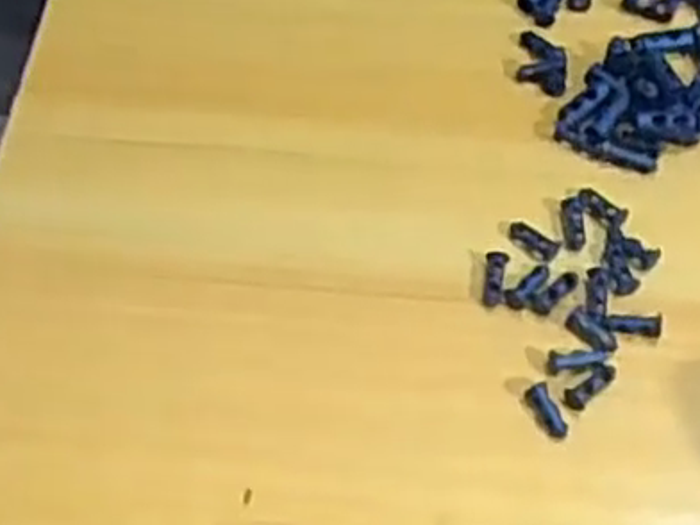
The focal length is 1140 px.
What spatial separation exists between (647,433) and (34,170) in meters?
0.209

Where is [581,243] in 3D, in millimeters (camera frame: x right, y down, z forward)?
(71, -6, 351)

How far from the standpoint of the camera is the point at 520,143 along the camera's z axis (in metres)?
0.374

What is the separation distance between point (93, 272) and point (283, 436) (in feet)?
0.267

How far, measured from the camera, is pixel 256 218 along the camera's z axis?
363 mm

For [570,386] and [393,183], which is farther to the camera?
[393,183]

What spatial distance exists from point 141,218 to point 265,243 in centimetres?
4.1

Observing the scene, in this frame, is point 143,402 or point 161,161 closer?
point 143,402

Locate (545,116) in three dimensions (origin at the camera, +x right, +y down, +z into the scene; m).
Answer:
(0.065, -0.048, 0.379)

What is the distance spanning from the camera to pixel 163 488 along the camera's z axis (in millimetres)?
321

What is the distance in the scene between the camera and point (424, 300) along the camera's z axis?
0.347m

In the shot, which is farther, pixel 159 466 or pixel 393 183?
pixel 393 183

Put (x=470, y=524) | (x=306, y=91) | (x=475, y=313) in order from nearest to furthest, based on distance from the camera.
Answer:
1. (x=470, y=524)
2. (x=475, y=313)
3. (x=306, y=91)

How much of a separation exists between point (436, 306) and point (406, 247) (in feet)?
0.075

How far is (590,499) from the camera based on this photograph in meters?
0.312

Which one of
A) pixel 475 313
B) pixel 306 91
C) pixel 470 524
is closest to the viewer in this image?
pixel 470 524

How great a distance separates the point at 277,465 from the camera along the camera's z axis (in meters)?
0.322

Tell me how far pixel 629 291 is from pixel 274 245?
11.0 centimetres

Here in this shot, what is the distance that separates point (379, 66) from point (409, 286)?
86 millimetres

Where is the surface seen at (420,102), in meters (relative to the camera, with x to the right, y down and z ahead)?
(0.024, -0.054, 0.384)

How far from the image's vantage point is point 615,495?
0.312 metres

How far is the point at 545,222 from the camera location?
356 mm

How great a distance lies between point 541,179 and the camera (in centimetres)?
36.6
